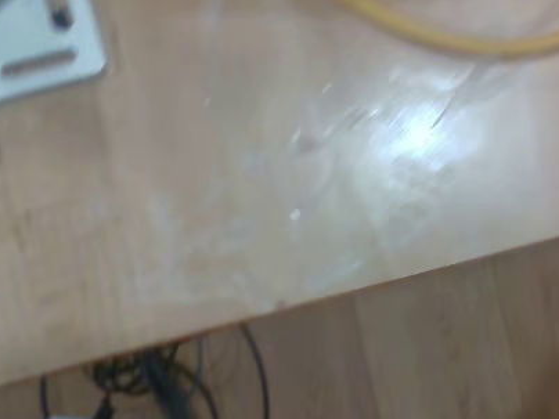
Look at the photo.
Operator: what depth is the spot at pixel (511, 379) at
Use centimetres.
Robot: 109.7 cm
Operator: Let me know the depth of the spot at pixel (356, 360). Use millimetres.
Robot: 1102 mm
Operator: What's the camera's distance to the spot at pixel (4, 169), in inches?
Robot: 14.3 in
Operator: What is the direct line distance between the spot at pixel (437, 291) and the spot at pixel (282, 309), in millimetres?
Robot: 771 mm
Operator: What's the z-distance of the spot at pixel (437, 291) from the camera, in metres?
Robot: 1.101 m
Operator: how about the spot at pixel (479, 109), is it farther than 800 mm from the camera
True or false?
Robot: false
